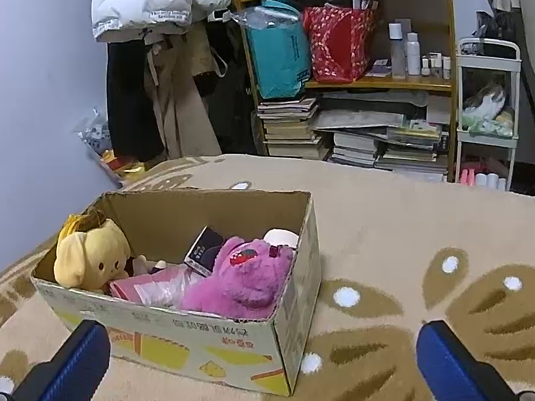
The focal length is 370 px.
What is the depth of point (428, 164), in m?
1.15
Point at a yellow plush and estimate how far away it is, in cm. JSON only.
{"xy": [91, 254], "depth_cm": 29.8}
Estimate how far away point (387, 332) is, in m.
0.32
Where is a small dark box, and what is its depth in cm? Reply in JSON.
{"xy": [204, 249], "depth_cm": 36.0}
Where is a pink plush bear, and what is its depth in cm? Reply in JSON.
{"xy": [240, 278], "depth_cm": 26.1}
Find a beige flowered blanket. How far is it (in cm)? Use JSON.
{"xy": [384, 395], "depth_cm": 26.8}
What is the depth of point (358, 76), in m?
1.10
